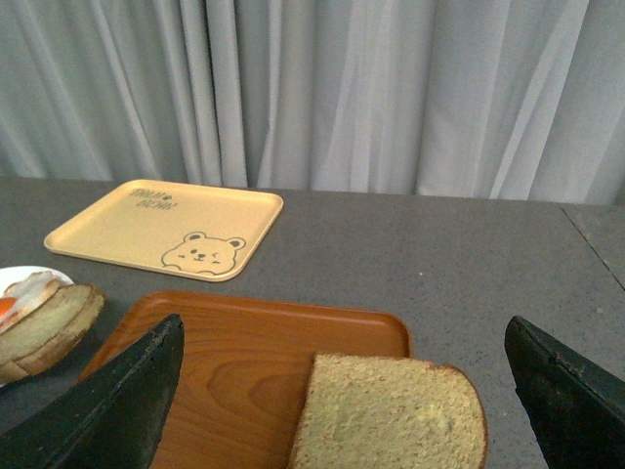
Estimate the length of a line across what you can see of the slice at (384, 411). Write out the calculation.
Real size ≈ 14.6 cm
Edges: (302, 411), (483, 411)
Apparent size = 483 - 302 = 181 px
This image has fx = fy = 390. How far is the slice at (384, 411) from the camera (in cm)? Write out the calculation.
Distance from the camera = focal length · real size / apparent size = 390 · 14.6 / 181 = 31.5 cm
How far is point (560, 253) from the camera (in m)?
0.54
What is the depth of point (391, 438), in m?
0.30
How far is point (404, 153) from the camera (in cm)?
65.8
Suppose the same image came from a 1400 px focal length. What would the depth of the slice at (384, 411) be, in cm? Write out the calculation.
Distance from the camera = focal length · real size / apparent size = 1400 · 14.6 / 181 = 112.9 cm
